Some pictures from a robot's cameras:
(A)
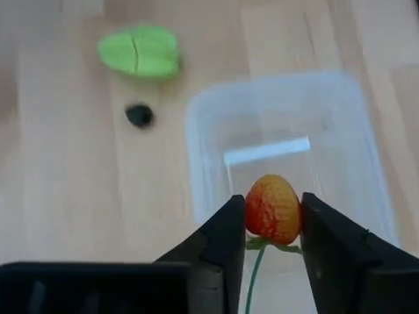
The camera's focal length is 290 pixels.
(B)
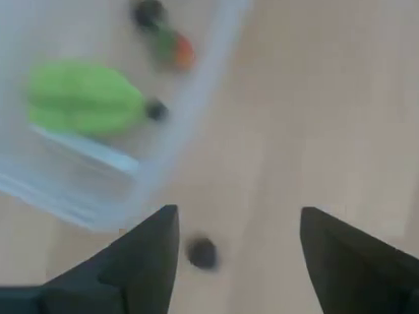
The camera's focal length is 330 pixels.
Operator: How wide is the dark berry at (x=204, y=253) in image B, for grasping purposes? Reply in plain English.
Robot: Roughly 0.024 m.
